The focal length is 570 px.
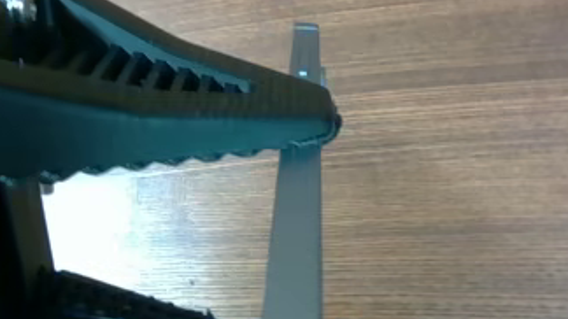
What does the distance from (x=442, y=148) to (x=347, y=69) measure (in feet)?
0.283

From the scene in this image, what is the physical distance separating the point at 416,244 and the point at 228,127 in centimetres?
28.8

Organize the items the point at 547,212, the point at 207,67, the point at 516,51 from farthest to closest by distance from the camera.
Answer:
the point at 516,51 → the point at 547,212 → the point at 207,67

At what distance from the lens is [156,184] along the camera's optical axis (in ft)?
1.334

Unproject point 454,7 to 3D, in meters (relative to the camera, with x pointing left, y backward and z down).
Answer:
(-0.119, -0.411, -0.106)

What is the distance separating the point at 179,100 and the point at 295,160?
25 millimetres

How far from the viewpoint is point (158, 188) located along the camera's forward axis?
406 mm

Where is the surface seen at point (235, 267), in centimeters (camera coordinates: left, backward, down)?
(3.3, -37.9, 7.3)

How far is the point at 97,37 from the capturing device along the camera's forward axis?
0.382 feet

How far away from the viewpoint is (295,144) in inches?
4.28

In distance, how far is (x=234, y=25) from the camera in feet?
1.431

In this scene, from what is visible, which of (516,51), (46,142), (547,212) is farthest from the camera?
(516,51)

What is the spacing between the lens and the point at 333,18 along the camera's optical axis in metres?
0.424

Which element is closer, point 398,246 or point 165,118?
point 165,118

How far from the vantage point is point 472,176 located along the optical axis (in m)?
0.374

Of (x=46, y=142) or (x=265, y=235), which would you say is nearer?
(x=46, y=142)

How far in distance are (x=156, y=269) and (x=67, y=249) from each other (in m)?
0.072

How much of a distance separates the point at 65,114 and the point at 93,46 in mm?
35

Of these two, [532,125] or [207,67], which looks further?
[532,125]

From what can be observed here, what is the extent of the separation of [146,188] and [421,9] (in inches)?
9.23

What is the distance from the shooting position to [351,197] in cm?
38.1

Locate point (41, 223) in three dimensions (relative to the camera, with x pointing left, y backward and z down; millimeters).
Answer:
(72, -164, 19)

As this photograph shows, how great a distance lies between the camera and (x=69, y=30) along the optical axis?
11.8cm
